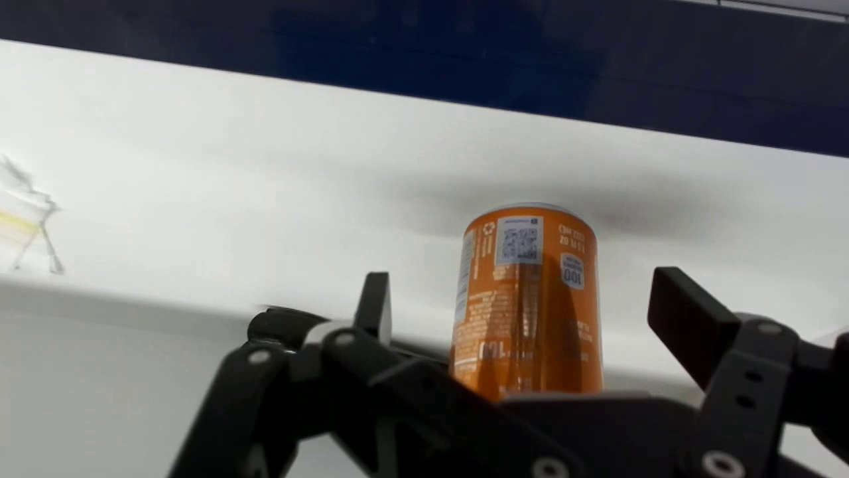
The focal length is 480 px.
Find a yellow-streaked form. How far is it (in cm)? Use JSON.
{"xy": [27, 220], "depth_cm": 26.5}
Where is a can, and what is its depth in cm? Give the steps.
Pixel: (527, 299)
Endpoints: (455, 305), (597, 299)
Apparent size = √((597 - 455)² + (305 - 299)²) = 142 px
Real size ≈ 5.4 cm
Distance = focal length · real size / apparent size = 480 · 5.4 / 142 = 18.3 cm
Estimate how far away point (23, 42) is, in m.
0.156
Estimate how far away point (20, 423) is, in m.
0.376
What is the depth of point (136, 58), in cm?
15.6
